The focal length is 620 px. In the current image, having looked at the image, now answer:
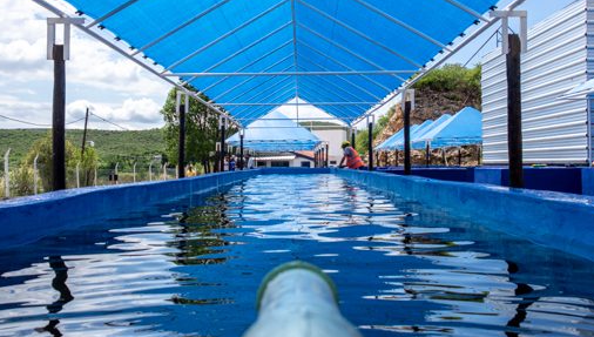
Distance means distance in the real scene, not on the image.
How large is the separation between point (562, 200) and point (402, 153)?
40.6 meters

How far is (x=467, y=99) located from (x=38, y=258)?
5253 centimetres

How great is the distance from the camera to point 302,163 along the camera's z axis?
7344 cm

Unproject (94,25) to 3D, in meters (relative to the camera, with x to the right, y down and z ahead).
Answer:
(-2.96, -2.09, 9.00)

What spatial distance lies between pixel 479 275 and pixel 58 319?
2.53m

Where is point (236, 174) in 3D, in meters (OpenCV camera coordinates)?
(-2.20, 0.21, 22.51)

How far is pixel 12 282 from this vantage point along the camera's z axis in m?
3.80

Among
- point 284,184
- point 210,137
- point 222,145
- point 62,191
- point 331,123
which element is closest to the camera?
point 62,191

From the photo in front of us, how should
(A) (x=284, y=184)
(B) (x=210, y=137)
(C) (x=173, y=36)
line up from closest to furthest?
(C) (x=173, y=36), (A) (x=284, y=184), (B) (x=210, y=137)

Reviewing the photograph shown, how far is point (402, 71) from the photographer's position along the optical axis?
45.2ft

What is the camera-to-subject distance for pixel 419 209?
29.7 feet

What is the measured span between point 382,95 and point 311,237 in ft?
47.2

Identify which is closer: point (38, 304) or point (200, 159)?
point (38, 304)

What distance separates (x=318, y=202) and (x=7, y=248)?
237 inches

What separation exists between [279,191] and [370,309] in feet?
37.2

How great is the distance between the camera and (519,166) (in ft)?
27.4

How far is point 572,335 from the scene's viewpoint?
262 centimetres

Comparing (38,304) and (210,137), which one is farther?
(210,137)

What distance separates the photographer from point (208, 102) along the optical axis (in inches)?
725

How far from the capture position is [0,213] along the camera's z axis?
5.36 m

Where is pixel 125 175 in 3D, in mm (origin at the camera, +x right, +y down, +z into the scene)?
(-8501, 347, 30504)

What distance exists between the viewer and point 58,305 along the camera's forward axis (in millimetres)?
3178

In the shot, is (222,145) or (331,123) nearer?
(222,145)
